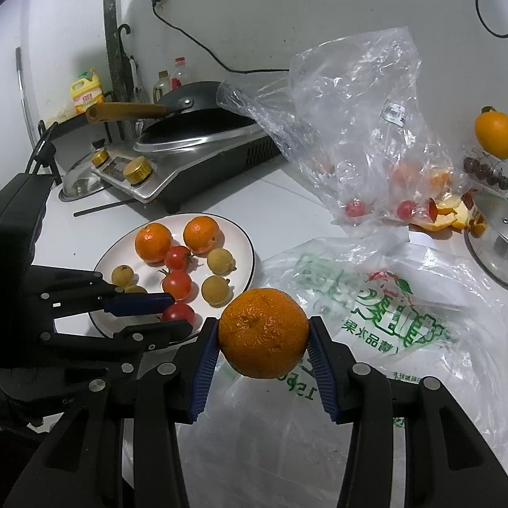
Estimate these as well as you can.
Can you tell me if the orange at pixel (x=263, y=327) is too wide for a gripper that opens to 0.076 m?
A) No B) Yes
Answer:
A
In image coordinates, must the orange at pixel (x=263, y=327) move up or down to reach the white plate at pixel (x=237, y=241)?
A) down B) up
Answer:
B
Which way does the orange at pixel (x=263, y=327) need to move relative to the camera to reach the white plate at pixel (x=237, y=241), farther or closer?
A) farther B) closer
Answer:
A
